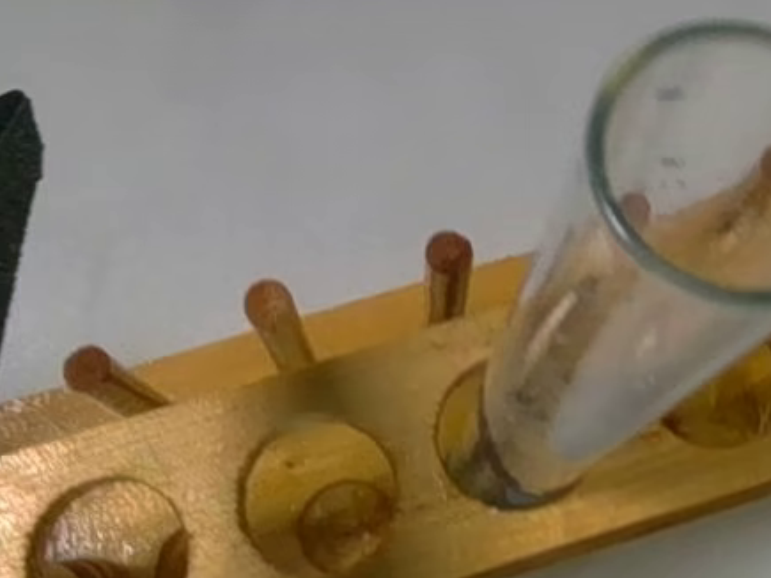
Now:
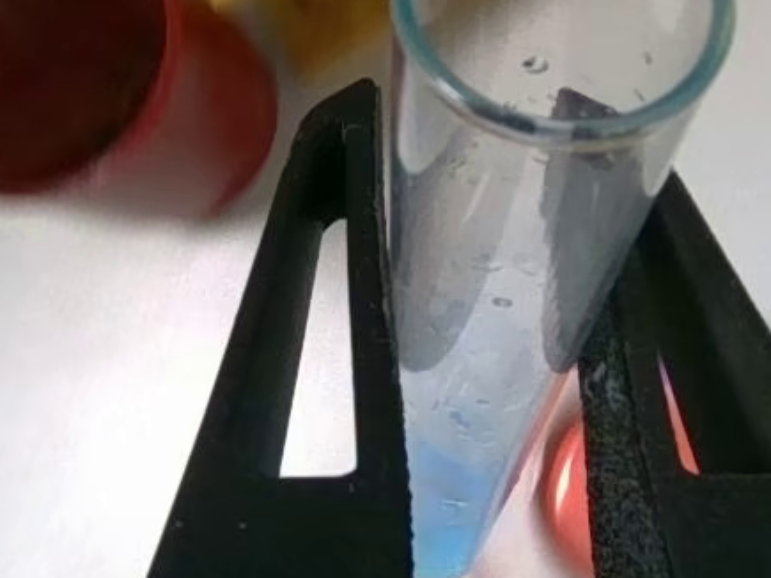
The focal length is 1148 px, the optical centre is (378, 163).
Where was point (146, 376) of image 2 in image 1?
out of view
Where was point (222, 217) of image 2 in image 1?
out of view
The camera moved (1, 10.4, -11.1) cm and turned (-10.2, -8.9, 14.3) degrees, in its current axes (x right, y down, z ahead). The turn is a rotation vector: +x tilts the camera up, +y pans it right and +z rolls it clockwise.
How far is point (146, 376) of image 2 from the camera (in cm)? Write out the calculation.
Same point in image 1: out of view, so can't triangulate
Estimated depth ≈ 36.2 cm
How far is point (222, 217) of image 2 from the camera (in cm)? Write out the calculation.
Same point in image 1: out of view, so can't triangulate
Estimated depth ≈ 36.4 cm
